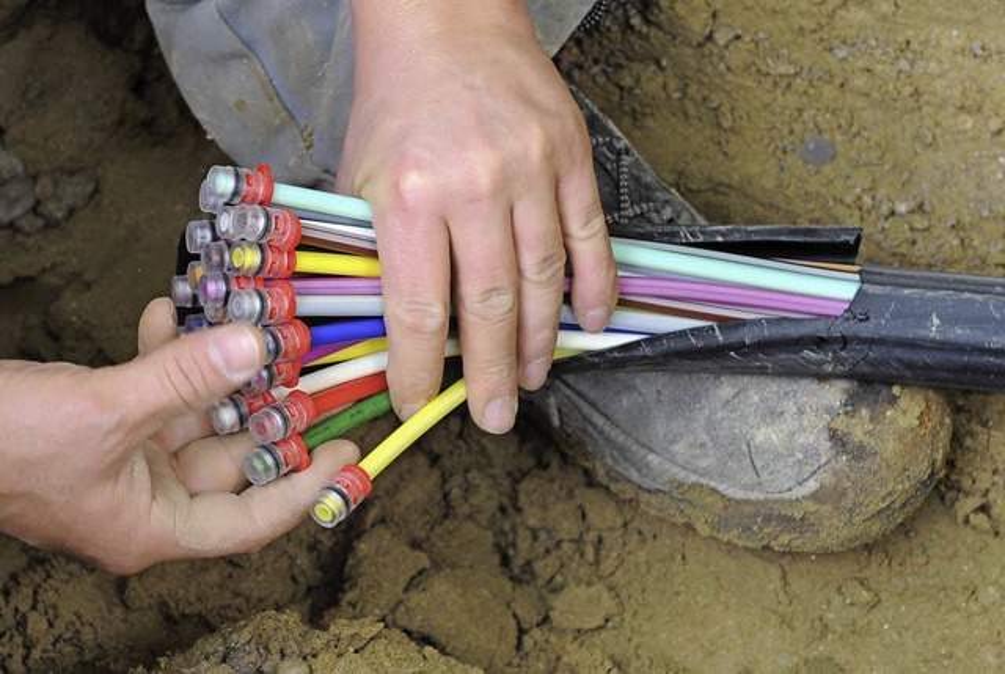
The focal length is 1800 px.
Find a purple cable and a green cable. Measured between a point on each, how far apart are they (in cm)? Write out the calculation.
Purple cable: at (644, 286), depth ≈ 64.5 cm
Green cable: at (734, 272), depth ≈ 64.1 cm
Difference in the image plane ≈ 3.2 cm
Depth difference = 64.5 − 64.1 = 0.4 cm
Straight-line distance = √(difference in the image plane² + depth difference²) = √(3.2² + 0.4²) = 3.2 cm
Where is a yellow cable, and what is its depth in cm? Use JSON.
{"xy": [424, 423], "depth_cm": 62.4}
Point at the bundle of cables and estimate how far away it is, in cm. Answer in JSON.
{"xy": [347, 343], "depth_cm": 63.9}
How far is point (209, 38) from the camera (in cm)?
71.2
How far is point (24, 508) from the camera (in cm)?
60.4
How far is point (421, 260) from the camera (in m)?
0.592
